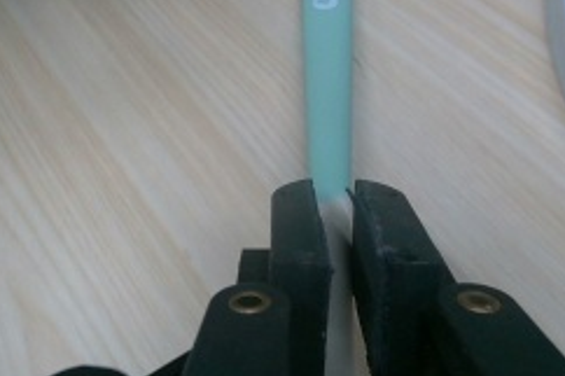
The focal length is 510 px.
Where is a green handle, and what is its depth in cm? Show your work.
Location: (328, 64)
Endpoints: (305, 64), (354, 63)
Size in the image = sqrt((354 - 305)**2 + (64 - 63)**2) = 49 px
True size ~ 1.2 cm
Distance = focal length * true size / size in the image = 510 * 1.2 / 49 = 12.5 cm
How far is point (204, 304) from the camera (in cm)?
12.3
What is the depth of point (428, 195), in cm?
13.1
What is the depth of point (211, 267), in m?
0.127
